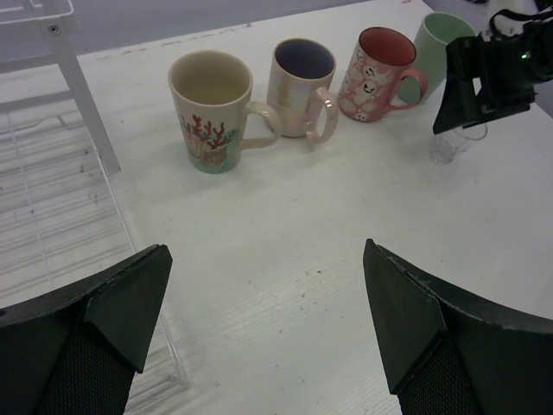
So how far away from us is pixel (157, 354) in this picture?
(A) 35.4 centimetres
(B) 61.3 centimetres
A

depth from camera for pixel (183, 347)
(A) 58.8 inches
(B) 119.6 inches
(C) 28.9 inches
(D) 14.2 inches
D

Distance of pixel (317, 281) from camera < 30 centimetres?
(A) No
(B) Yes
A

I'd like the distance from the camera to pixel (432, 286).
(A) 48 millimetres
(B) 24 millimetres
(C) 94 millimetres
C

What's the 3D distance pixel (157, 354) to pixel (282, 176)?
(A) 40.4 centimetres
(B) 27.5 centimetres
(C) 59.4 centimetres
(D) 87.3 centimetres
B

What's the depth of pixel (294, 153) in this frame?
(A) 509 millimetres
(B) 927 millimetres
A

